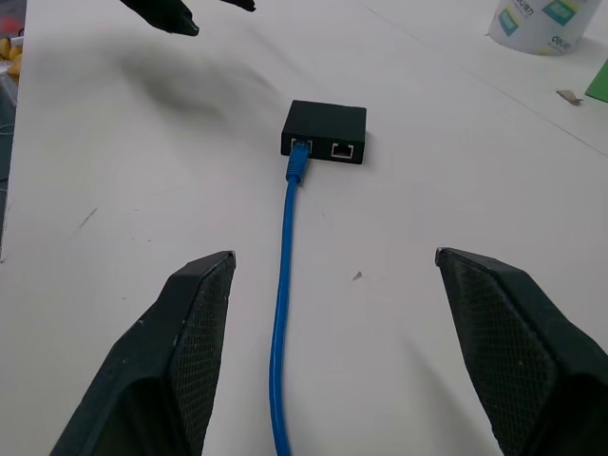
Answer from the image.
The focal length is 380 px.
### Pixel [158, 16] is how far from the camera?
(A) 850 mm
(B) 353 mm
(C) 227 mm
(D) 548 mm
(C)

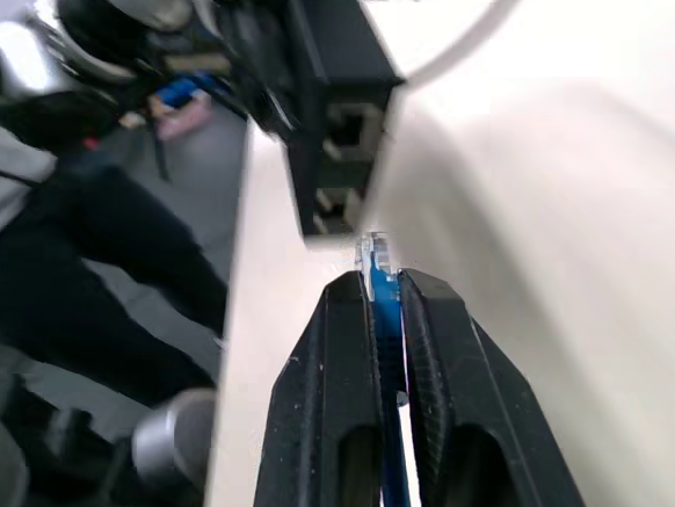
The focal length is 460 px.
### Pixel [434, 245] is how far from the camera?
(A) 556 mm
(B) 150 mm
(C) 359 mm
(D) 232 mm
(D)

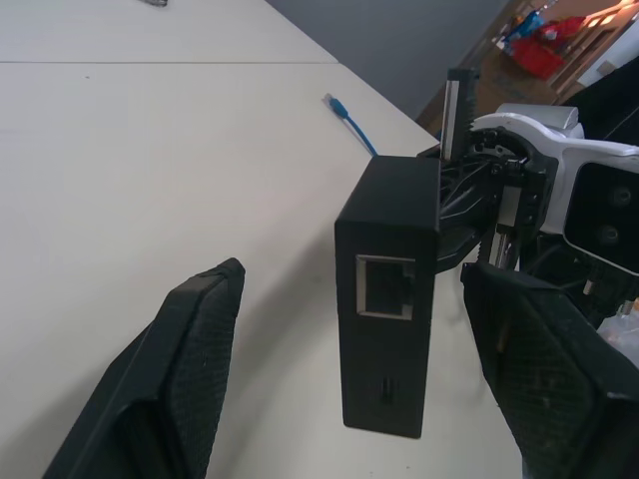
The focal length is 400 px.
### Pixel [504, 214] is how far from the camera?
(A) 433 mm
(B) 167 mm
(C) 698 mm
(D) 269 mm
(B)

